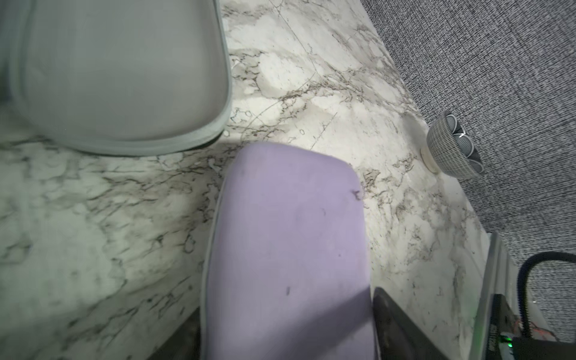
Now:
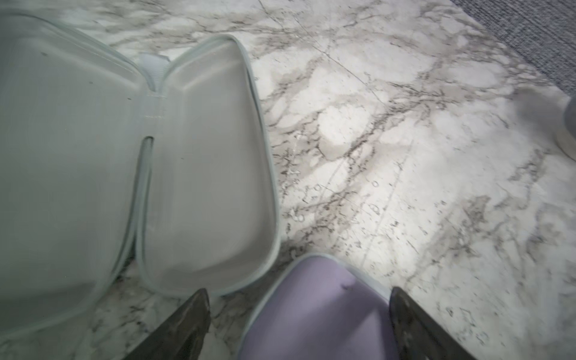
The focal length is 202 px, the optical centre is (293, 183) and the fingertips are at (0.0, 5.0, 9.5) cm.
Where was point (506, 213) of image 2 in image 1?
[388, 186]
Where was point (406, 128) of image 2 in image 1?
[333, 101]
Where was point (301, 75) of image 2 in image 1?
[249, 12]
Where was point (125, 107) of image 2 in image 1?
out of view
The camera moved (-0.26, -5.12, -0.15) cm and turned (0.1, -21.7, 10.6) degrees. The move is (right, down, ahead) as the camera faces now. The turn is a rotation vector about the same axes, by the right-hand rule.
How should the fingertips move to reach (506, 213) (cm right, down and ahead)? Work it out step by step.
Same point in image 1: (388, 186)
Lens distortion: small
With the camera's turn undone = (388, 186) rotated by (-0.1, 21.7, -10.6) degrees = (507, 156)
Shift in y = 156 - 213 = -57 px
Pixels from centre = 156 - 183 = -27 px
Depth = (focal length · move down - pixels from centre · move ahead) / shift = (202 · (-5.12) - (-27) · (-0.15)) / (-57) = (-1034.24 - 4.05) / (-57) = -1038.29 / (-57) = 18.2 cm
Right of the camera ≈ 19.2 cm
Down from the camera ≈ 2.5 cm
From the fingertips = (right, down, depth) - fingertips = (19.2, 2.5, 18.2) - (0.0, 5.0, 9.5) = (19.2, -2.5, 8.7) cm
Is that point where the fingertips would close? no
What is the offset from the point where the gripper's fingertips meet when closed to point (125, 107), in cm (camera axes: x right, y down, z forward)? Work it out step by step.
Same point in image 1: out of view, so can't triangulate
Depth ≈ 15.8 cm
Right of the camera ≈ -13.3 cm
Down from the camera ≈ -5.6 cm
From the fingertips = (right, down, depth) - fingertips = (-13.3, -5.6, 15.8) - (0.0, 5.0, 9.5) = (-13.3, -10.6, 6.3) cm
Is that point where the fingertips would close? no
